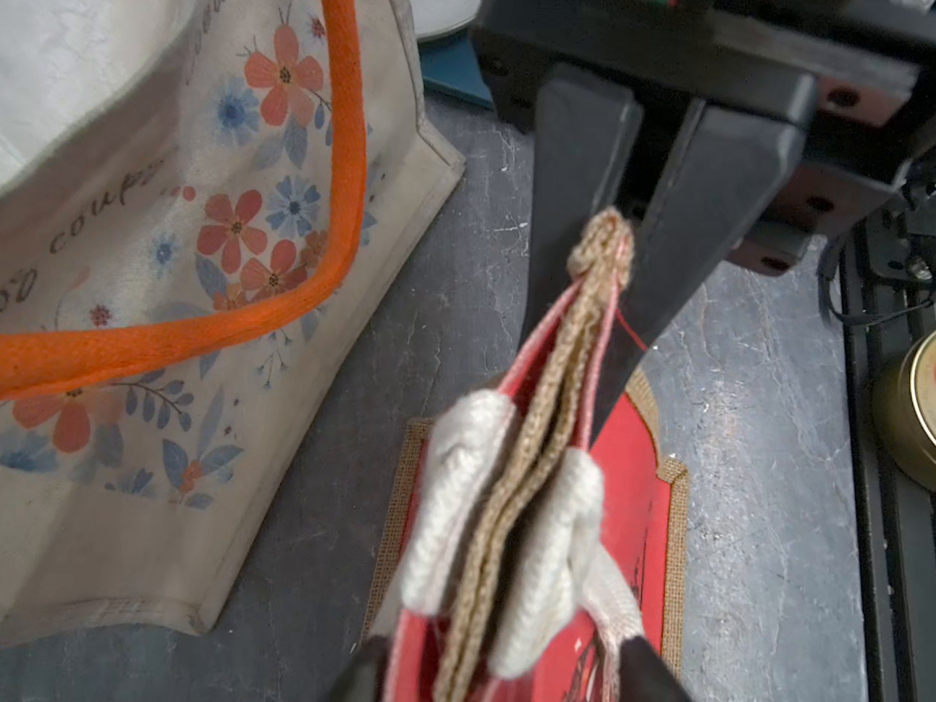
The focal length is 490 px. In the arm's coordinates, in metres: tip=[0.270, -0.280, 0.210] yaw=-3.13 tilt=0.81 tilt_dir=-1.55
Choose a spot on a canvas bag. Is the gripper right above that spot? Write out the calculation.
Canvas bag: pixel (43, 511)
Where the gripper would land: (508, 651)
Offset right in the image ≈ -0.179 m
Offset up in the image ≈ 0.033 m
Image right, in the arm's axes = (cos(yaw), sin(yaw)) = (cos(-3.13), sin(-3.13)) = (-1.000, -0.012)
Image up, in the arm's axes = (-sin(yaw), cos(yaw)) = (0.012, -1.000)
Move = offset right × image right + offset up × image up = -0.179 × (-1.000, -0.012) + 0.033 × (0.012, -1.000) = (0.179, -0.031) m
Goal = tip + move = (0.270, -0.280) + (0.179, -0.031) = (0.449, -0.311) m
Distance to move = √(0.179² + (-0.031)²) = 0.182 m
Lined up (within 0.02 m)? 0.182 ≥ 0.02, so no
